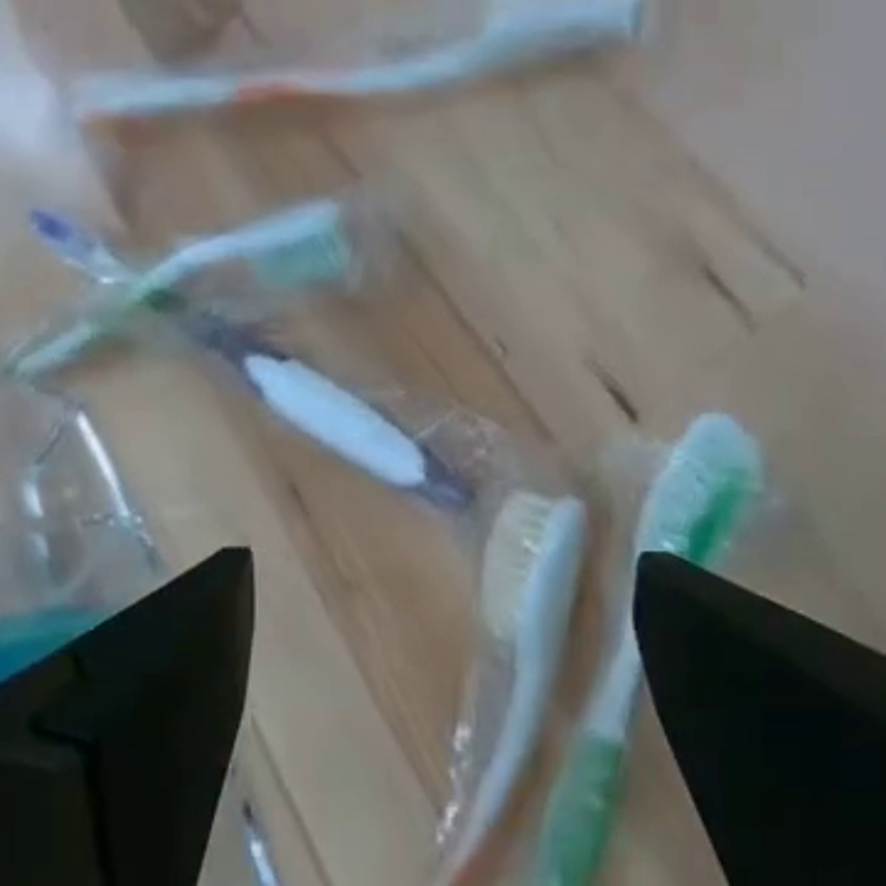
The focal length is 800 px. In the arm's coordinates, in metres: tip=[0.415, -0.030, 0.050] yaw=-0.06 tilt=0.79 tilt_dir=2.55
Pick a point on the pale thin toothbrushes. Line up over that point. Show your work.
Pale thin toothbrushes: at (535, 643)
Where the gripper would land: (625, 546)
Gap right in the picture ≈ -0.017 m
Gap up in the picture ≈ -0.020 m
Picture right, in the arm's axes = (cos(yaw), sin(yaw)) = (cos(-0.06), sin(-0.06)) = (0.998, -0.060)
Picture up, in the arm's axes = (-sin(yaw), cos(yaw)) = (0.060, 0.998)
Move = gap right × picture right + gap up × picture up = -0.017 × (0.998, -0.060) + (-0.020) × (0.060, 0.998) = (-0.018, -0.019) m
Target = tip + move = (0.415, -0.030) + (-0.018, -0.019) = (0.397, -0.049) m
Distance to move = √((-0.018)² + (-0.019)²) = 0.026 m
Lined up before moving (within 0.02 m)? 0.026 ≥ 0.02, so no
